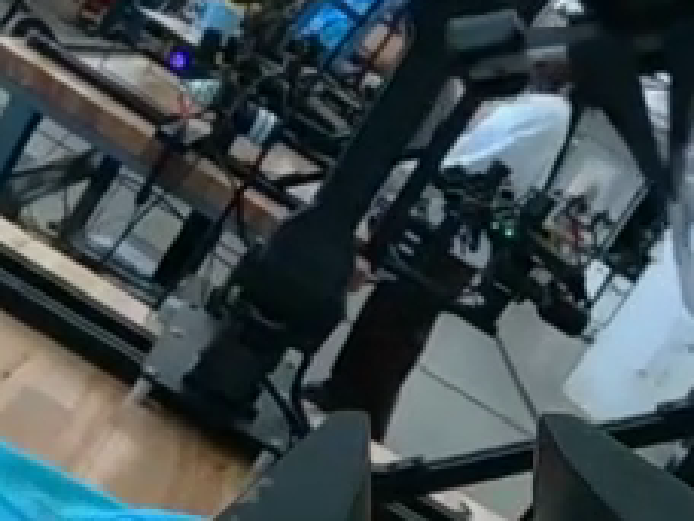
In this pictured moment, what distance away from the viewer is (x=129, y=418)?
71.5cm

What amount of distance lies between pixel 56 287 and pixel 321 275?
0.232 meters

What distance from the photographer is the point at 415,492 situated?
78.9 cm

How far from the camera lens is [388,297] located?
2.500 feet

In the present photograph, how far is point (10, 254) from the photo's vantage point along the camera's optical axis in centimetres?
82.2

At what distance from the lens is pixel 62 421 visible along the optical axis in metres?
0.655

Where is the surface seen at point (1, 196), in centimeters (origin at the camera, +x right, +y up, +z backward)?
(-66.0, 12.2, -191.3)

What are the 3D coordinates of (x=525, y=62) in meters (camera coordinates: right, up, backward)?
(0.099, 0.109, -0.547)

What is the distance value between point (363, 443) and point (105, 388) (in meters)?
0.668

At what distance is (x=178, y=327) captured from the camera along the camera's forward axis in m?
0.829

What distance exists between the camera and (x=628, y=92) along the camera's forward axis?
1.559ft

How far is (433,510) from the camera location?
822mm

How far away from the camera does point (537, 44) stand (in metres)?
0.537

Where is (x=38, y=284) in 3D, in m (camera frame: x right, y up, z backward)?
(-0.251, -0.020, -0.810)

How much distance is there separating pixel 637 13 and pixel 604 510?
1.361 feet
